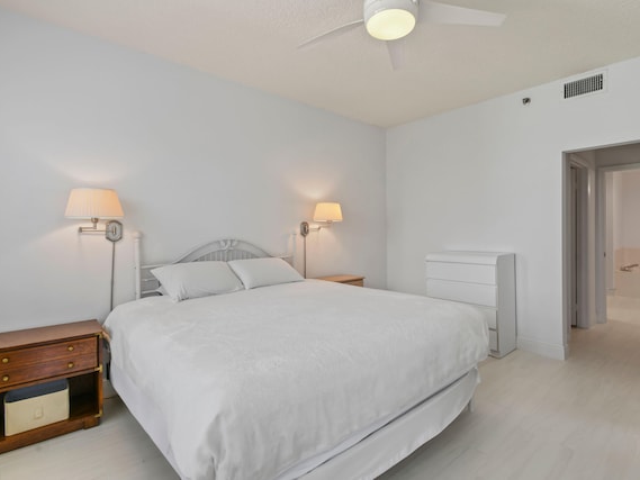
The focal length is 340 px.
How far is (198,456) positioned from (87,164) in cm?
249

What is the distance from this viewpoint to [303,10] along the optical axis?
91.0 inches

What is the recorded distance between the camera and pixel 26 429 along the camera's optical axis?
7.08ft

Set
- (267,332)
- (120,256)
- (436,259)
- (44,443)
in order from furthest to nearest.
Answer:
1. (436,259)
2. (120,256)
3. (44,443)
4. (267,332)

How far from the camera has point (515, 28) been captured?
247 cm

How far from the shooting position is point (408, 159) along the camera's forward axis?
4744 millimetres

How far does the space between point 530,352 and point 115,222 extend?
162 inches

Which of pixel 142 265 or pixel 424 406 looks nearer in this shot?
pixel 424 406

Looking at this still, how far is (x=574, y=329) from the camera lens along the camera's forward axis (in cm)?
424

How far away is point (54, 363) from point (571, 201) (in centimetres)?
544

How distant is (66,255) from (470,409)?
3155 millimetres

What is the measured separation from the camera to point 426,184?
14.9 feet

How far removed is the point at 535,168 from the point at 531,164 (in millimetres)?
60

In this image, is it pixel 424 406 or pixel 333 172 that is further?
pixel 333 172

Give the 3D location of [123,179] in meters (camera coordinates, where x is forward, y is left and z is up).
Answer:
(2.89, 1.60, 0.50)

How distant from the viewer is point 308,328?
1.86 m

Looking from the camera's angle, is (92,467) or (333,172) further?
(333,172)

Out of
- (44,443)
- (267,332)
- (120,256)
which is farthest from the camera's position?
(120,256)

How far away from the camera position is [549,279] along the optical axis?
3410mm

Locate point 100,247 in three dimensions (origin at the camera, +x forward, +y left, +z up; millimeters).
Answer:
(2799, 1726, -62)

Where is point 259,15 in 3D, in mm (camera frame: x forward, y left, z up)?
(2379, 411, 1541)

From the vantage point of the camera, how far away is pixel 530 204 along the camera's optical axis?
353cm

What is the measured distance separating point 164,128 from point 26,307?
1.71 meters
